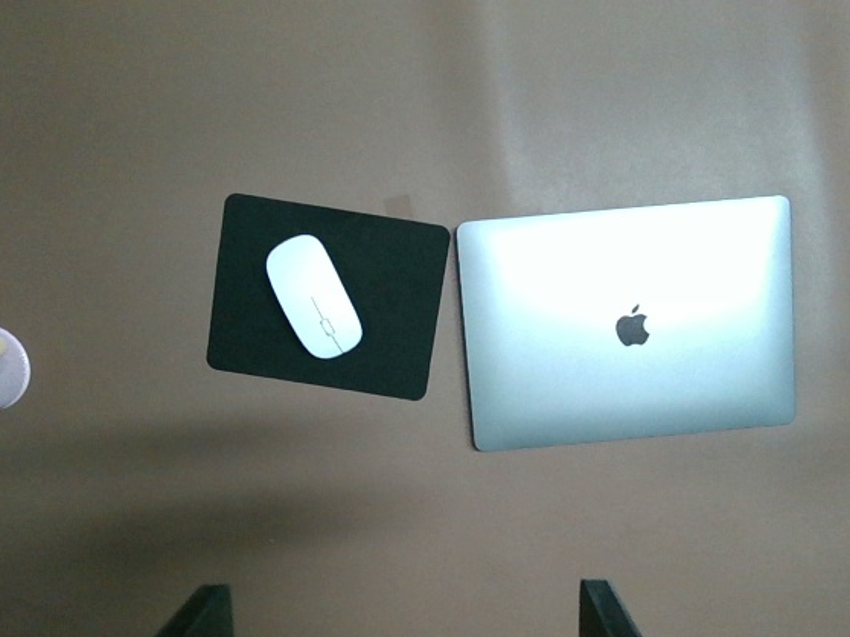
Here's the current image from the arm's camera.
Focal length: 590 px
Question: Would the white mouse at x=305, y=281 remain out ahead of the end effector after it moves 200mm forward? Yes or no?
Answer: Yes.

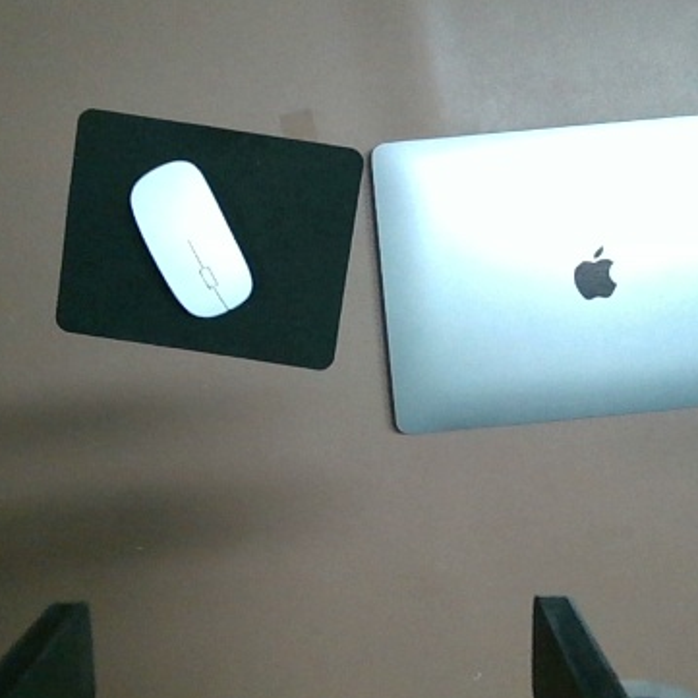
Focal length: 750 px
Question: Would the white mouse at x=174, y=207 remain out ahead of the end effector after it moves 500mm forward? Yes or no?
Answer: No.

